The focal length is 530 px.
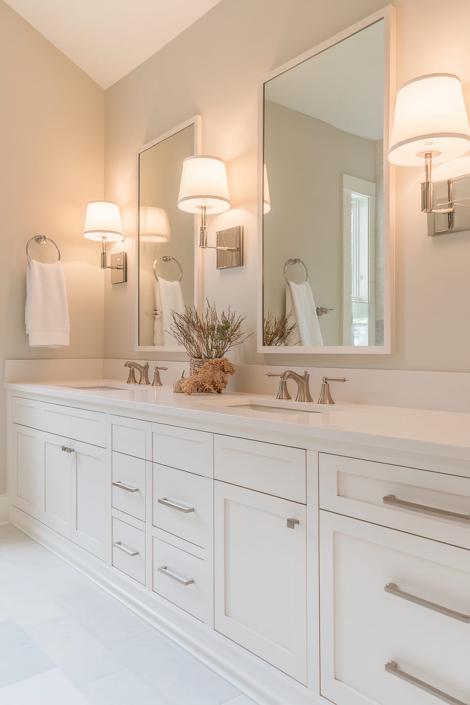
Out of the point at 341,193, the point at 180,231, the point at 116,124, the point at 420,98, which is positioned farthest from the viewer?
the point at 116,124

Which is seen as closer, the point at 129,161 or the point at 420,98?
the point at 420,98

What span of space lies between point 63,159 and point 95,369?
4.01 feet

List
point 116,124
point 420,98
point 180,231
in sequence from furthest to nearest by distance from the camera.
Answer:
point 116,124
point 180,231
point 420,98

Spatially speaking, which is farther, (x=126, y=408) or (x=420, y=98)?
(x=126, y=408)

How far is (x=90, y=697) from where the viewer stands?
138cm

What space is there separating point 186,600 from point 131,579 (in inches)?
13.3

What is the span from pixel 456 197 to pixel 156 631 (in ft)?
5.29

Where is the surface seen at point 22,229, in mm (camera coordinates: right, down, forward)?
(-1141, -661, 2855)

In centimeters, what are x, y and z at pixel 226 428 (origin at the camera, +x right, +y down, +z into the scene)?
(-2, 21, 146)

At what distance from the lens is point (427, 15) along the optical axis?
158 centimetres

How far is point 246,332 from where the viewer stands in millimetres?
2236

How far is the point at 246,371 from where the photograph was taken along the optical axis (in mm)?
2211

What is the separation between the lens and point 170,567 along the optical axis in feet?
5.47

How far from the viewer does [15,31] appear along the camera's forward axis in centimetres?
282

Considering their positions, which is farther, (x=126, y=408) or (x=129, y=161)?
(x=129, y=161)

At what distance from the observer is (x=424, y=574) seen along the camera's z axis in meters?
1.02

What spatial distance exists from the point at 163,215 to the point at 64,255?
2.34 feet

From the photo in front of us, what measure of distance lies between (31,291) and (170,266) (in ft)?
2.49

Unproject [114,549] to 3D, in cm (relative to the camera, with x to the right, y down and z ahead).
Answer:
(-44, 72, 195)

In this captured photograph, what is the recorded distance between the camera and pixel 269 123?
211cm

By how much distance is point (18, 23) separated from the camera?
2.83 m

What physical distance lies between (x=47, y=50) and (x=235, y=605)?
2.99 metres
